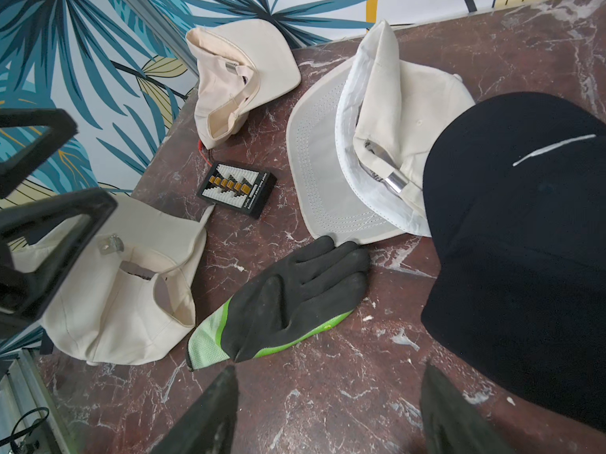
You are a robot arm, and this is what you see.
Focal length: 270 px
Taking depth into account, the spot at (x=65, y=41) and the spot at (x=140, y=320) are 22.0 in apart.
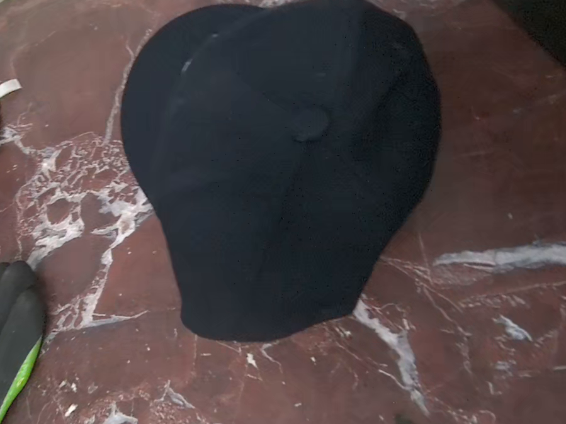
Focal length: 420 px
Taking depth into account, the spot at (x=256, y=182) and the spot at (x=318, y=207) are 1.0 in apart.
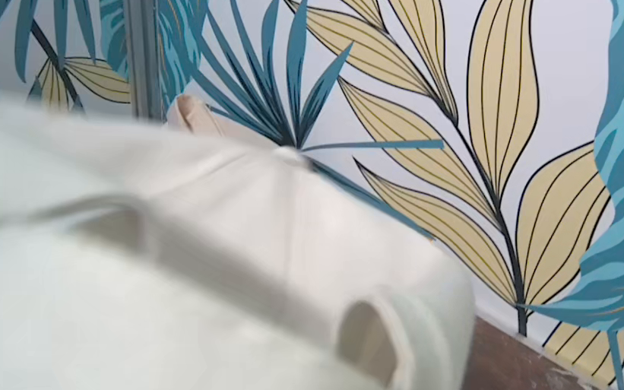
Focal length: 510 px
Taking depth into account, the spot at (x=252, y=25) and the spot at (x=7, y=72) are 12.9 in apart.
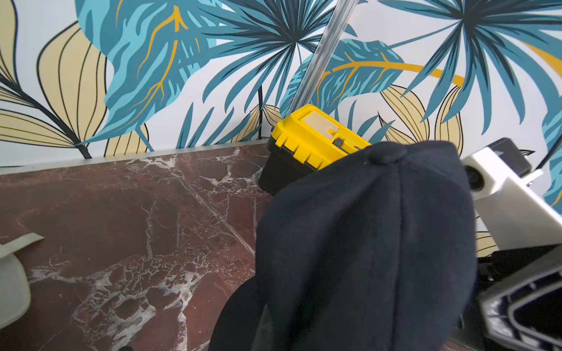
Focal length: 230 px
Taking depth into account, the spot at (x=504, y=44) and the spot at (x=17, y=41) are 30.0 in apart.
